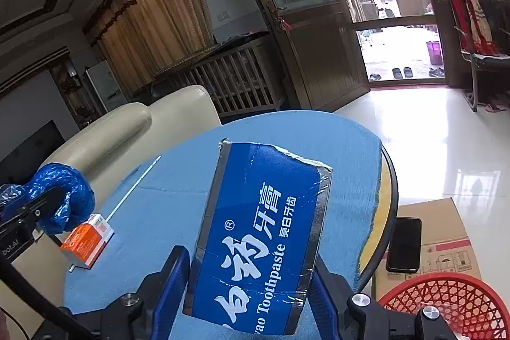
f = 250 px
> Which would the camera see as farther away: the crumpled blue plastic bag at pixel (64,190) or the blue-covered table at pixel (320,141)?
The blue-covered table
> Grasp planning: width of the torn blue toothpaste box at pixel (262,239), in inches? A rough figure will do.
2 in
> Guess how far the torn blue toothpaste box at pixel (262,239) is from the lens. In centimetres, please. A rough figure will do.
10 cm
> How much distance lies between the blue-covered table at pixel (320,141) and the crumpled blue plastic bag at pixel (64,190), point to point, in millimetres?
531 mm
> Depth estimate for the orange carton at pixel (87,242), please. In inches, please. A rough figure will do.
20 in
